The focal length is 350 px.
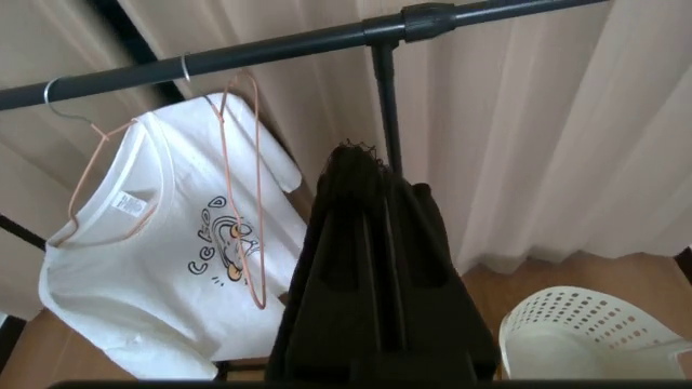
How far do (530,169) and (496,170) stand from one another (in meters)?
0.080

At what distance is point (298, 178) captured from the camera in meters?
0.821

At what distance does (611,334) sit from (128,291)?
1272 mm

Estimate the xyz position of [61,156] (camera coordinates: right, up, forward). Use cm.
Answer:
(-64.4, 8.9, 79.4)

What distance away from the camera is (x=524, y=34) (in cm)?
58.0

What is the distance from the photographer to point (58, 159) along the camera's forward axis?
80.3 cm

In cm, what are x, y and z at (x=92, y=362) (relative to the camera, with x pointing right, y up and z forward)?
(-108.0, -71.6, 149.7)

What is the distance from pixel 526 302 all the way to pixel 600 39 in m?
0.703

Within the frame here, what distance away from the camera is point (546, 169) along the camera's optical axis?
0.844 meters

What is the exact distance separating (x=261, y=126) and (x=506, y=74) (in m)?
0.466

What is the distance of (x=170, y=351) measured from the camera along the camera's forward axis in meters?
0.627

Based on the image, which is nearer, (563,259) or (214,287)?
(214,287)

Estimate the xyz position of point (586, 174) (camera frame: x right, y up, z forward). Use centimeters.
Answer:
(62.2, 5.4, 90.6)

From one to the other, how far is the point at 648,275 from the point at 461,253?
72.6 cm

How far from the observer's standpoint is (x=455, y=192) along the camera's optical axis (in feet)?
3.181

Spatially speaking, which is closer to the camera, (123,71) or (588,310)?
(123,71)

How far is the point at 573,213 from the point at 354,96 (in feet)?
2.669

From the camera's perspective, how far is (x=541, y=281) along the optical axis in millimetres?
1349

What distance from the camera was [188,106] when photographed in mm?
570

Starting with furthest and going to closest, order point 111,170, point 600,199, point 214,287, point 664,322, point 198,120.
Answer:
point 664,322
point 600,199
point 214,287
point 198,120
point 111,170

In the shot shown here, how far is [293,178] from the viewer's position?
0.813 metres

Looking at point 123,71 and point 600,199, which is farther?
point 600,199

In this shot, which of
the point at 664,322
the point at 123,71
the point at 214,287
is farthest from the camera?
the point at 664,322
